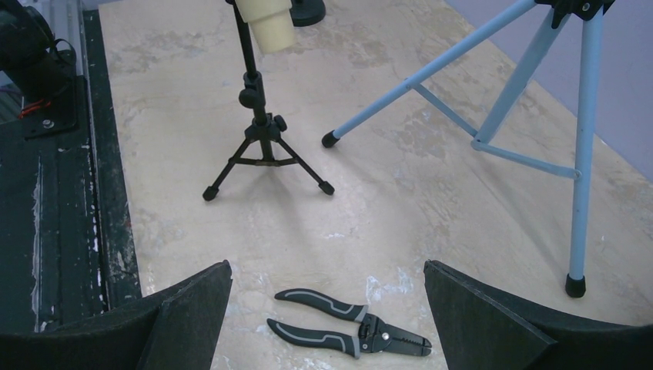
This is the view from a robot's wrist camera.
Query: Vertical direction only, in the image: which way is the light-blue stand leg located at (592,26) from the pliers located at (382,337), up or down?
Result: Up.
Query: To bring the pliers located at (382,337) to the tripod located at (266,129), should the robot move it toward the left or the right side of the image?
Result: Left.
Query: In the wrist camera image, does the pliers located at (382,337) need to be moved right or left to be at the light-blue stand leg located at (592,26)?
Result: Right.
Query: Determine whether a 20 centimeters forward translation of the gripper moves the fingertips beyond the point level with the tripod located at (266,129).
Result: No.
